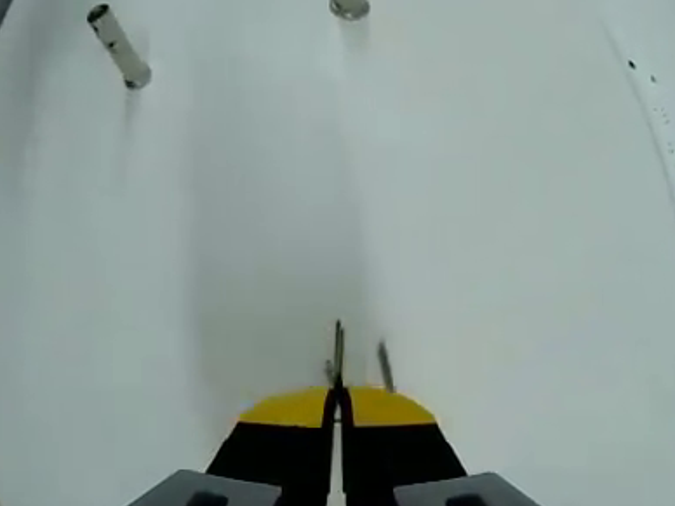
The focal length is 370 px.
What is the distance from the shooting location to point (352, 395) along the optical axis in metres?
0.105

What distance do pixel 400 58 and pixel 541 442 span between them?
0.819 feet

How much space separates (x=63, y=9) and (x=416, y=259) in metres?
0.330

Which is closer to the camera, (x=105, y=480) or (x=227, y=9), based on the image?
(x=105, y=480)

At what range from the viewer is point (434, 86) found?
0.657 ft

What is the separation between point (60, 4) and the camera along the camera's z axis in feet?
0.617

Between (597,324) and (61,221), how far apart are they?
0.330 meters

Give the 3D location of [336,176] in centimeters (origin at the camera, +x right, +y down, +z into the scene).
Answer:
(0.0, -3.9, 18.7)

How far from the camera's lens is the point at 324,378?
17.2cm

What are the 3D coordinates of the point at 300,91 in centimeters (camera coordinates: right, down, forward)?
(-2.1, -9.0, 19.2)

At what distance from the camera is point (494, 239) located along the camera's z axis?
19.0 cm

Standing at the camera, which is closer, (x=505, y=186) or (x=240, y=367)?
(x=240, y=367)

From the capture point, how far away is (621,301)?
19.4 cm

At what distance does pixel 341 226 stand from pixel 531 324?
120 mm

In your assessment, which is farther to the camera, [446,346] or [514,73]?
[514,73]

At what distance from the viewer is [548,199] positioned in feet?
0.647

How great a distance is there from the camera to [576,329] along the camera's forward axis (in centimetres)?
18.8

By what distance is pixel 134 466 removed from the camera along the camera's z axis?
15.5 centimetres

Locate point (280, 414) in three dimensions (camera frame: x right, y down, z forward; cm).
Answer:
(-1.5, 4.3, 9.1)

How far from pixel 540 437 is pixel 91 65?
0.370 meters

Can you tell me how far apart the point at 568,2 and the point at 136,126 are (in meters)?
0.372
